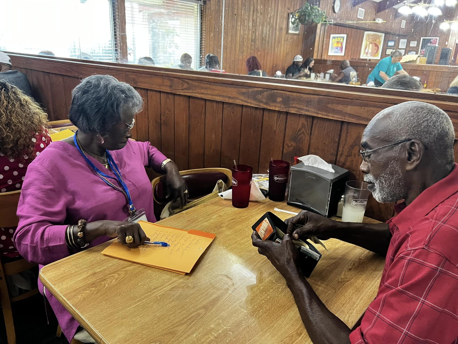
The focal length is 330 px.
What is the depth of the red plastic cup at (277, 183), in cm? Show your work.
Opposite edges: (280, 159), (276, 201)
Actual span ≈ 20.6 cm
Apparent span = √((280 − 276)² + (201 − 159)²) = 42 px
Distance from the camera = focal length × actual span / apparent span = 330 × 20.6 / 42 = 161.9 cm
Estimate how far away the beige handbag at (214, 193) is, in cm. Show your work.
Opposite edges: (160, 215), (226, 185)
Actual span ≈ 40.1 cm
Apparent span = √((226 − 160)² + (215 − 185)²) = 72 px
Distance from the camera = focal length × actual span / apparent span = 330 × 40.1 / 72 = 183.8 cm
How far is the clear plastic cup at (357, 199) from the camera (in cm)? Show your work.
Opposite edges: (359, 180), (354, 222)
Actual span ≈ 17.9 cm
Apparent span = √((359 − 354)² + (222 − 180)²) = 42 px
Distance from the camera = focal length × actual span / apparent span = 330 × 17.9 / 42 = 140.6 cm
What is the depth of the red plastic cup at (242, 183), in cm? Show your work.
Opposite edges: (242, 164), (240, 208)
Actual span ≈ 20.5 cm
Apparent span = √((242 − 240)² + (208 − 164)²) = 44 px
Distance from the camera = focal length × actual span / apparent span = 330 × 20.5 / 44 = 153.8 cm
